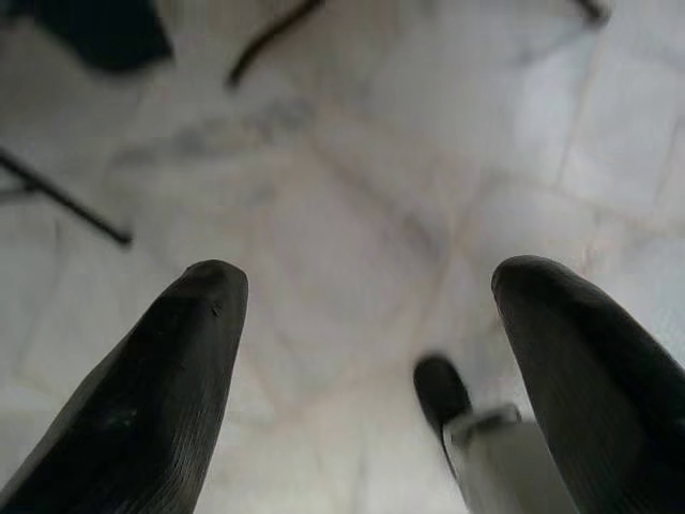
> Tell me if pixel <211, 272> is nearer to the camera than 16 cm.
yes
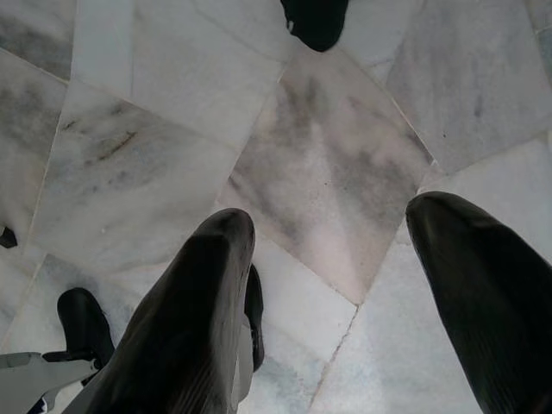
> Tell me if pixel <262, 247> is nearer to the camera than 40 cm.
no
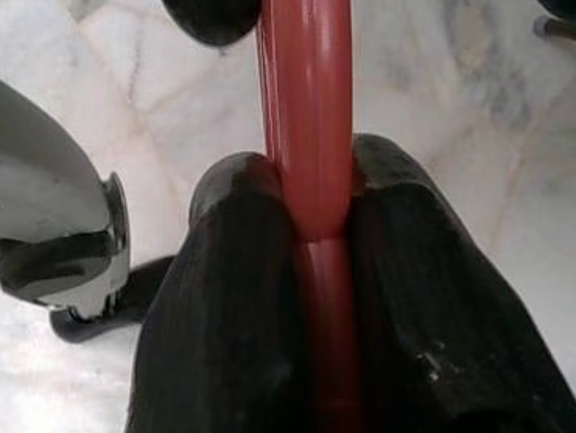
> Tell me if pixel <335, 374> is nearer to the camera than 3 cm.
no
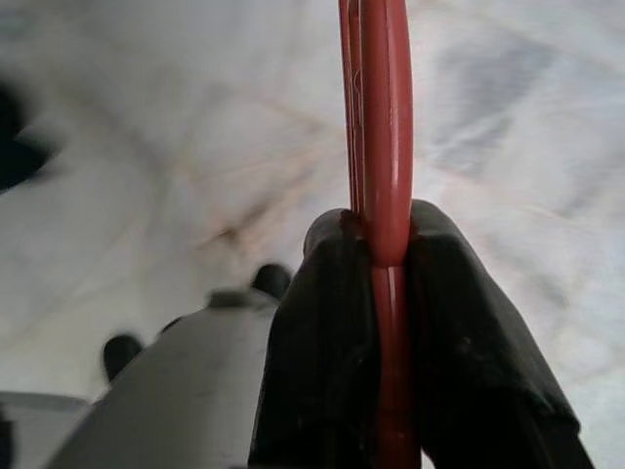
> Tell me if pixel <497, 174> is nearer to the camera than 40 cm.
no
